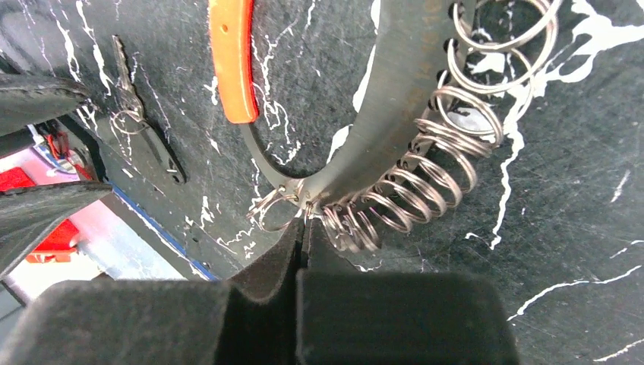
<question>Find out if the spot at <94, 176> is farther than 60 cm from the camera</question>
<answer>nope</answer>
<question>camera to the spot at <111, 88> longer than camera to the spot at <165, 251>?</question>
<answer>nope</answer>
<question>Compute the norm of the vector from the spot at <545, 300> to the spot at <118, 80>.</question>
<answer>24.3 cm</answer>
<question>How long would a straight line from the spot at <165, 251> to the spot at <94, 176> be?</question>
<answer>10.1 cm</answer>
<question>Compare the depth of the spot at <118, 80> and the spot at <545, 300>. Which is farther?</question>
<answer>the spot at <118, 80></answer>
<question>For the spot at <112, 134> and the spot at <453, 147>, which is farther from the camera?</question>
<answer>the spot at <112, 134></answer>
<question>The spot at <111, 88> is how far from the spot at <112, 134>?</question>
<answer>5.3 cm</answer>
